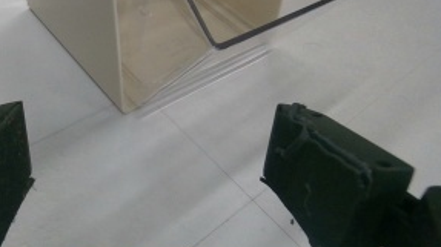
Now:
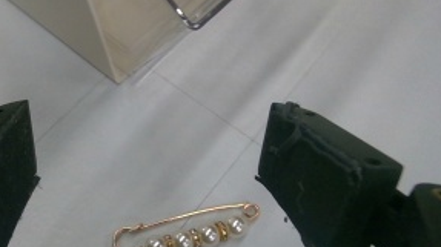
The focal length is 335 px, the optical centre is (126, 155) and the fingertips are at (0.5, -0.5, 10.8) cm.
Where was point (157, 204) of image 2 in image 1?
[136, 243]
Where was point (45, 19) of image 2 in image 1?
[68, 39]
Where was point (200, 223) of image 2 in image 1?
out of view
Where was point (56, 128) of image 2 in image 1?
[48, 139]
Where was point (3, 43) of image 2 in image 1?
[21, 53]
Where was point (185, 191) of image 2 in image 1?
[170, 235]
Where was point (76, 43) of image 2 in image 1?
[91, 66]
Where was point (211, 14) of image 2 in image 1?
[236, 38]
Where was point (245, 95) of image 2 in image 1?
[250, 154]
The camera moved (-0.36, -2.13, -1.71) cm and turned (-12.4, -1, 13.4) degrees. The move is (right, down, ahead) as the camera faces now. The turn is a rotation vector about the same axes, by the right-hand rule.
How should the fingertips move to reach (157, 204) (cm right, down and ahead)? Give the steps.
In image 1: (136, 243)
Lens distortion: small
With the camera's turn undone = (136, 243) rotated by (12.4, 1, -13.4) degrees = (153, 164)
Disparity in y = 164 - 204 = -40 px
Pixels from centre = 164 - 155 = 9 px
Depth = (focal length * move down - pixels from centre * move ahead) / disparity = (335 * (-2.13) - 9 * (-1.71)) / (-40) = (-713.55 - (-15.39)) / (-40) = -698.16 / (-40) = 17.5 cm
Right of the camera = (x - centre x) * depth / focal length = (157 - 126) * 17.5 / 335 = 1.6 cm
Down from the camera = (y - centre y) * depth / focal length = (204 - 155) * 17.5 / 335 = 2.6 cm
Offset = (right, down, depth) - fingertips = (1.6, 2.6, 17.5) - (0.5, -0.5, 10.8) = (1.1, 3.1, 6.7) cm
Would the fingertips close on that exact spot? no
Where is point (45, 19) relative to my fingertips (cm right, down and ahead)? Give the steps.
In image 1: (68, 39)
Lens distortion: small
With the camera's turn undone = (68, 39) rotated by (12.4, 1, -13.4) degrees = (32, -30)
Disparity in y = -30 - 19 = -49 px
Pixels from centre = -30 - 155 = -185 px
Depth = (focal length * move down - pixels from centre * move ahead) / disparity = (335 * (-2.13) - (-185) * (-1.71)) / (-49) = (-713.55 - 316.35) / (-49) = -1029.9 / (-49) = 21.0 cm
Right of the camera = (x - centre x) * depth / focal length = (45 - 126) * 21.0 / 335 = -5.1 cm
Down from the camera = (y - centre y) * depth / focal length = (19 - 155) * 21.0 / 335 = -8.5 cm
Offset = (right, down, depth) - fingertips = (-5.1, -8.5, 21.0) - (0.5, -0.5, 10.8) = (-5.6, -8.0, 10.2) cm
Would the fingertips close on that exact spot? no
